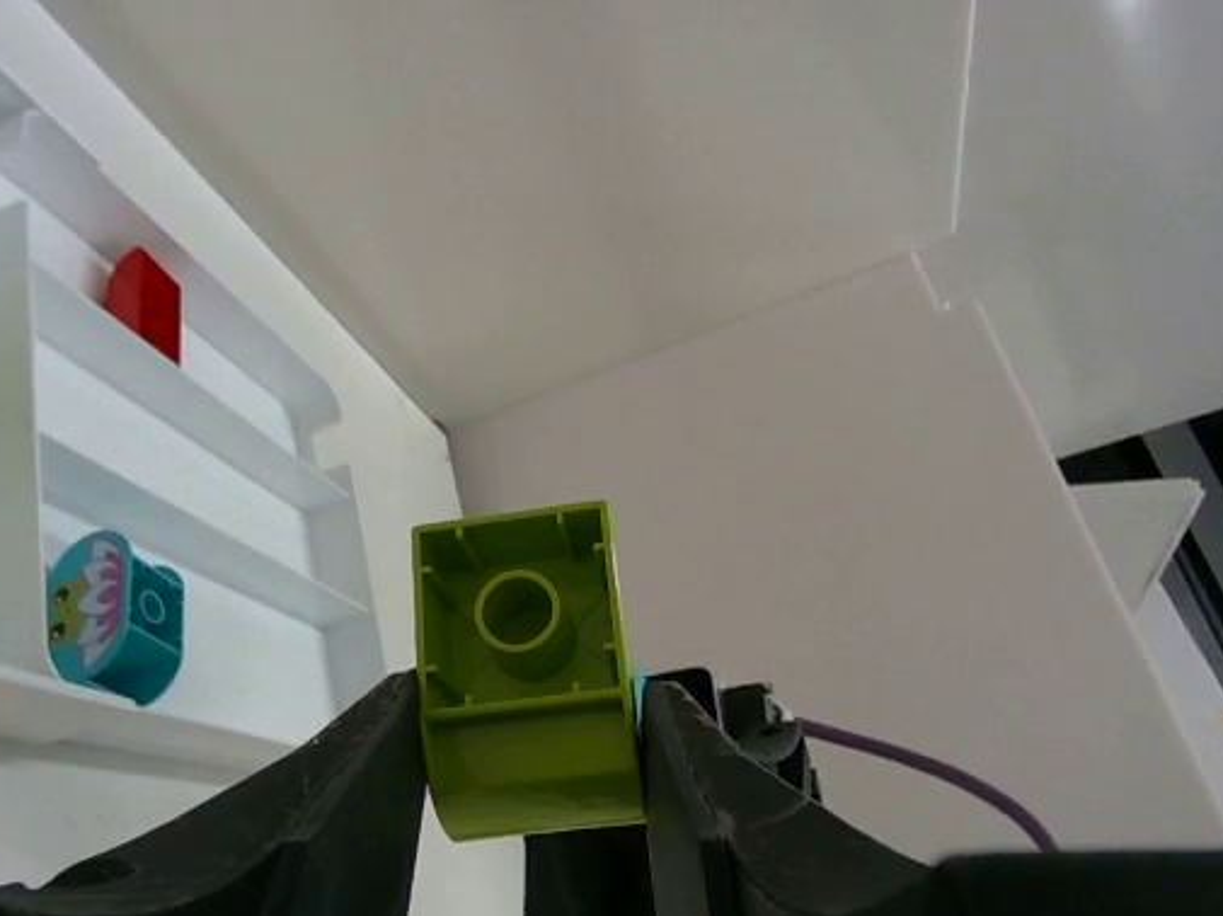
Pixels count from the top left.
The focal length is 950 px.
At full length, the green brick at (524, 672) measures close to 0.049 m.
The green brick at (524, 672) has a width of 0.031 m.
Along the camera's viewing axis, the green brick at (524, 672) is 0.146 m out.
